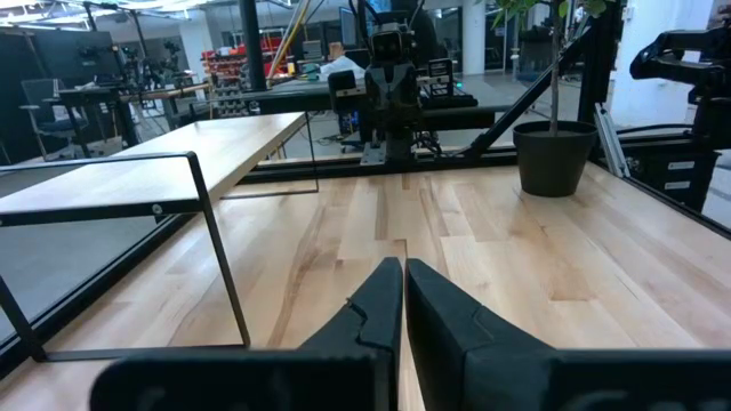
- I'm checking: the surface at [75, 135] further than 8 m from the camera?
A: No B: Yes
- A: No
- please estimate depth for the surface at [488, 187]
A: 0.669 m B: 1.014 m
- A: 0.669 m
- How far away does the surface at [602, 292] sit from the point where this was shot?
A: 0.831 m B: 0.398 m
- B: 0.398 m
- What's the z-distance of the surface at [355, 307] from the camera?
A: 0.031 m B: 0.112 m C: 0.073 m D: 0.048 m
- C: 0.073 m
- Given the surface at [31, 381] and the surface at [292, 219], return the one farther from the camera.
A: the surface at [31, 381] B: the surface at [292, 219]
- B: the surface at [292, 219]
